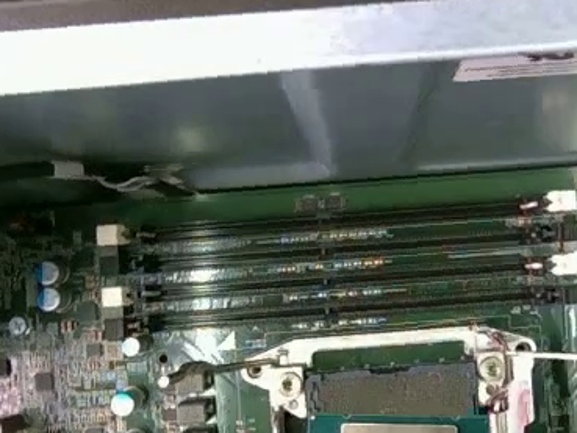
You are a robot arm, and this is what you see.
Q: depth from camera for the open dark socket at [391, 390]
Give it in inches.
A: Approx. 8in
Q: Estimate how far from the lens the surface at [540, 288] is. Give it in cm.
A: Approx. 20cm
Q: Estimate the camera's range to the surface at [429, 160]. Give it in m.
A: Approx. 0.20m
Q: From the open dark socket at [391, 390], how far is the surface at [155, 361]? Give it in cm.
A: Approx. 8cm
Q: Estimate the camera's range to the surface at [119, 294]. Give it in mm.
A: Approx. 208mm
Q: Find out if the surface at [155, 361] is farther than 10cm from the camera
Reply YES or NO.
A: YES
